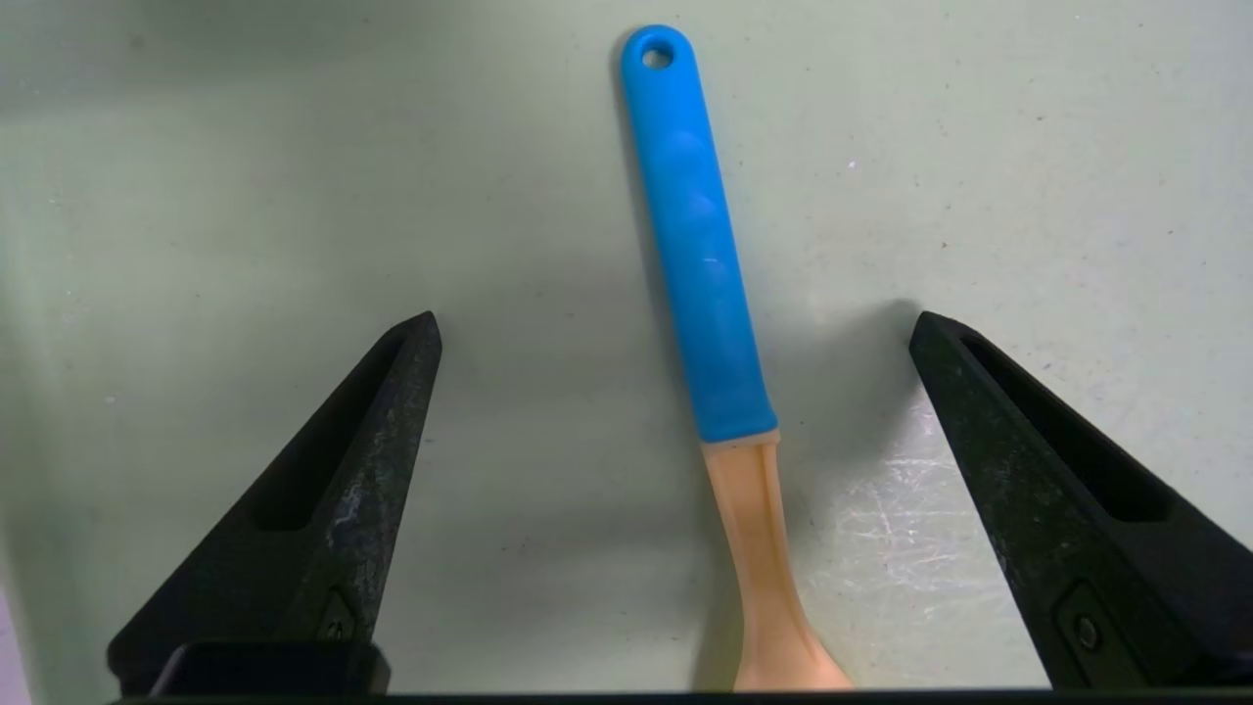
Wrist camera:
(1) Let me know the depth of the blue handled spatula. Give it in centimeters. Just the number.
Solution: 11.7
